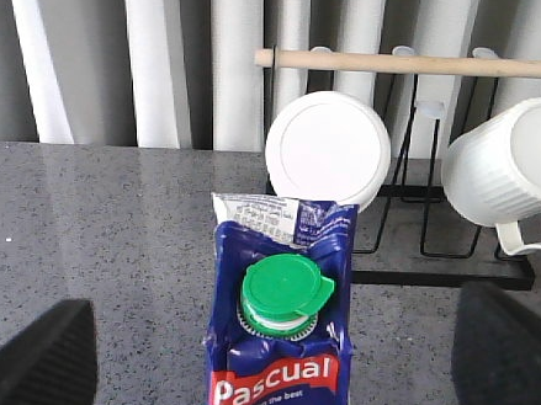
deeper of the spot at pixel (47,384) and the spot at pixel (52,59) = the spot at pixel (52,59)
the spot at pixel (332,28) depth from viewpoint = 59 cm
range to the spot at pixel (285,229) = 25 cm
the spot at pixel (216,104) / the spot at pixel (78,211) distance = 18 cm
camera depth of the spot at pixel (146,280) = 51 cm
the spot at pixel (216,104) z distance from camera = 64 cm
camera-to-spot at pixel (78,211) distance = 58 cm
